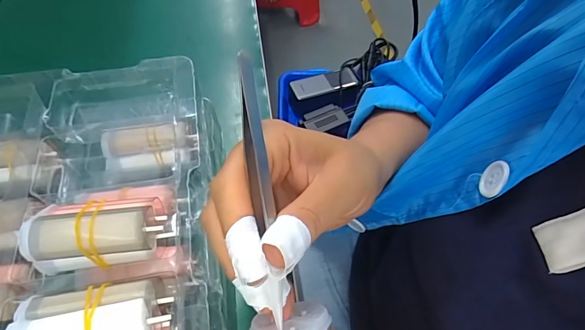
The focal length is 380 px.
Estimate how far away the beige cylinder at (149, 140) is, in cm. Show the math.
Edge pixels: (100, 144), (186, 133)
Physical size ≈ 6.5 cm
Apparent size = √((186 − 100)² + (144 − 133)²) = 87 px
Distance = focal length × physical size / apparent size = 380 × 6.5 / 87 = 28.4 cm
